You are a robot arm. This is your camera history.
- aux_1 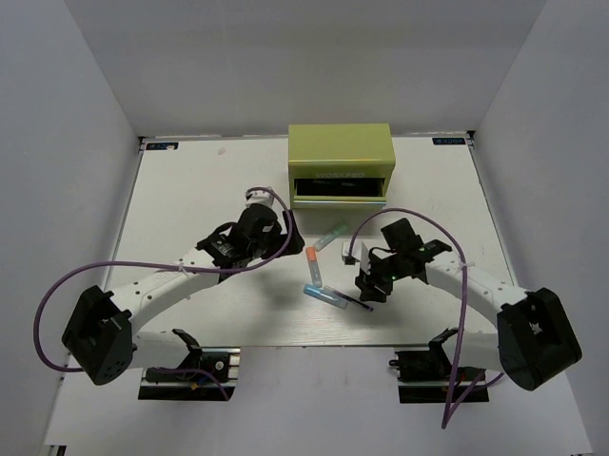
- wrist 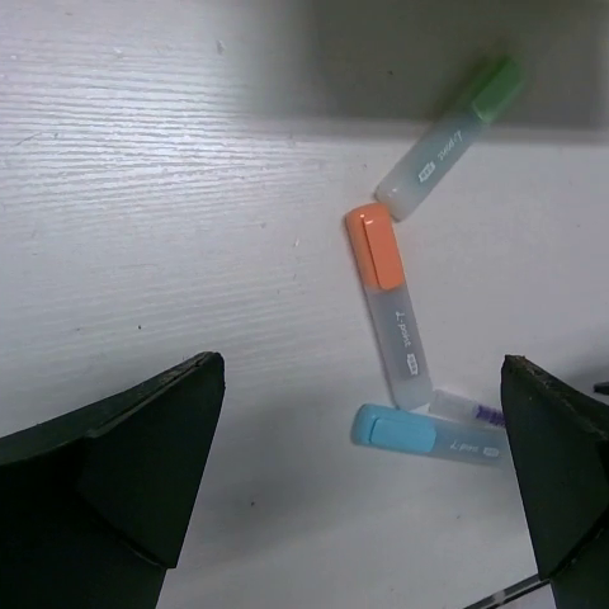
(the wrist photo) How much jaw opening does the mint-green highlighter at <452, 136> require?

Roughly 2.3 centimetres.

